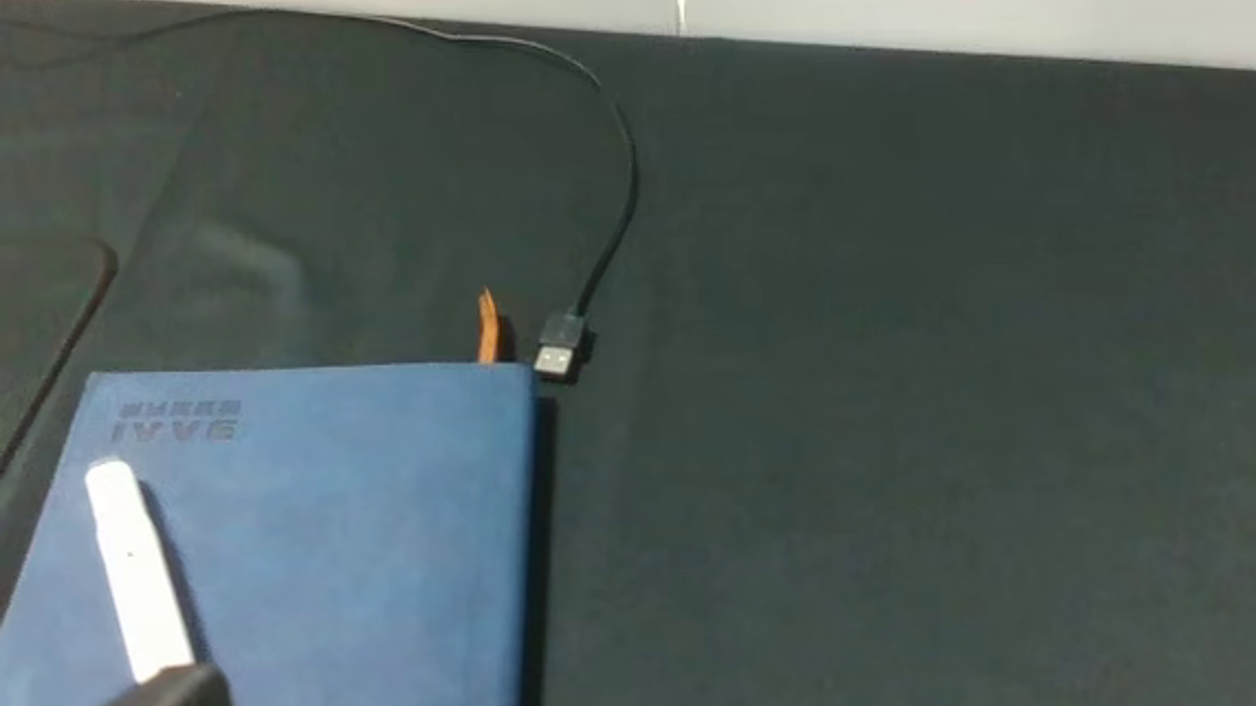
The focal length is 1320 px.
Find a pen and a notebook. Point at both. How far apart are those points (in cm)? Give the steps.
Pen: pixel (137, 561), depth ≈ 39.4 cm
Notebook: pixel (353, 605), depth ≈ 38.4 cm
Difference in the image plane ≈ 6.6 cm
Depth difference = 39.4 − 38.4 = 1.0 cm
Total distance = √(difference in the image plane² + depth difference²) = √(6.6² + 1.0²) = 6.7 cm
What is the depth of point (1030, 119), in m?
0.578
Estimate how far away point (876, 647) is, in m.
0.395
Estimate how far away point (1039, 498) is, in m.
0.434
